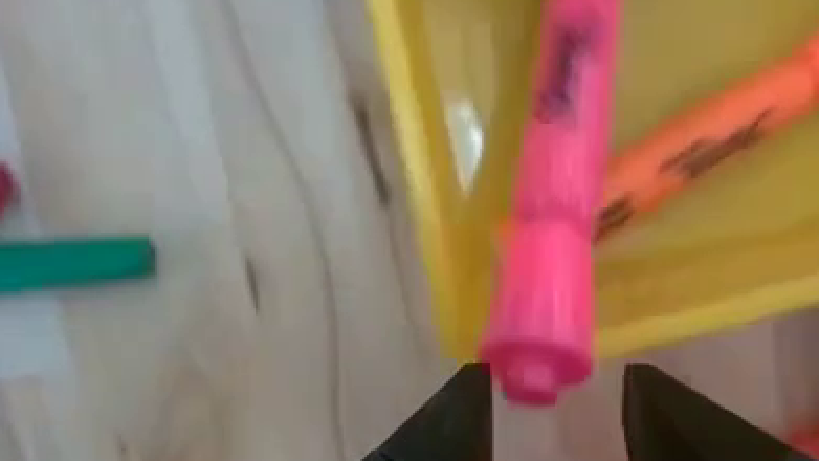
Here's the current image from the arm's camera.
<question>Which way, left or right, would the pink marker at (558, 139) travel in the picture if someone kicked it straight at the orange marker at (744, 110)?</question>
<answer>right</answer>
<question>If I tell the robot to shift its gripper leftward in the camera frame, will that help it reach the orange marker at (744, 110)?</question>
<answer>no</answer>
